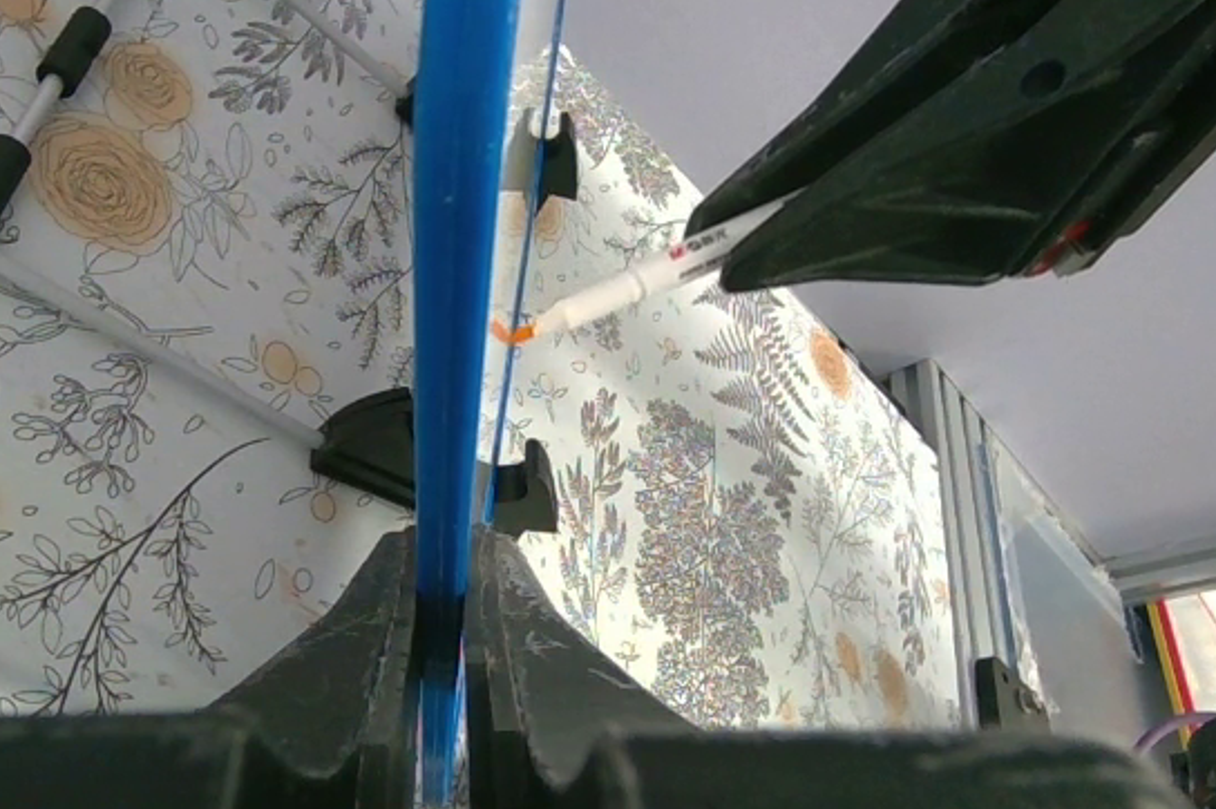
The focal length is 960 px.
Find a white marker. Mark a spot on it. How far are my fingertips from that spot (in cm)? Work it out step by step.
Where the fingertips would meet: at (453, 558), depth: about 14.9 cm
White marker: at (696, 258), depth: about 23.5 cm
Ahead = object depth - fingertip depth = 23.5 - 14.9 = 8.6 cm
Right of the fingertips: about 5.8 cm
Down from the fingertips: about -6.2 cm
Distance = sqrt(ahead^2 + right^2 + down^2) = sqrt(8.6^2 + 5.8^2 + (-6.2)^2) = 12.1 cm
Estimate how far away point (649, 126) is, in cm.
52.4
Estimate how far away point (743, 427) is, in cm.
44.0
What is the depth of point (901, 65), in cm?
22.1
